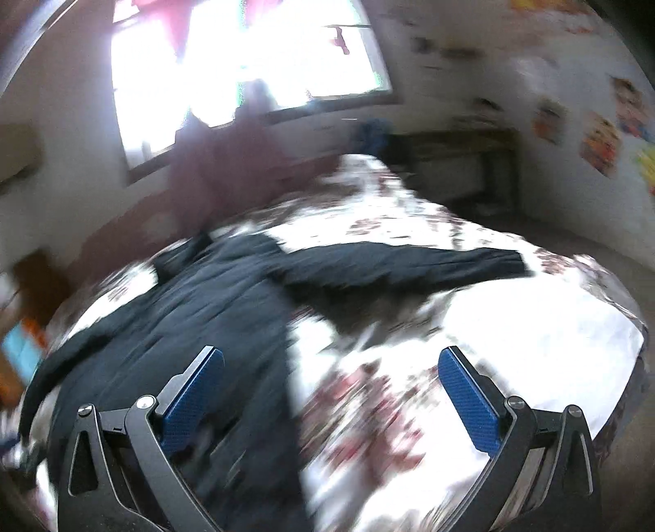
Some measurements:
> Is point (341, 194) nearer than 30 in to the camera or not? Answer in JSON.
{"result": false}
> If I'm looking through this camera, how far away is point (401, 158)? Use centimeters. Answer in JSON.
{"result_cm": 113.5}
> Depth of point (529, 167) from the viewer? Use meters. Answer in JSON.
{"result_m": 1.313}
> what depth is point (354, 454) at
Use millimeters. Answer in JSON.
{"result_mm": 166}
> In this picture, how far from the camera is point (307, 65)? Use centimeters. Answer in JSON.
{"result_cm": 115.9}
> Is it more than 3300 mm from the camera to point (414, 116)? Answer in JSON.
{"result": false}
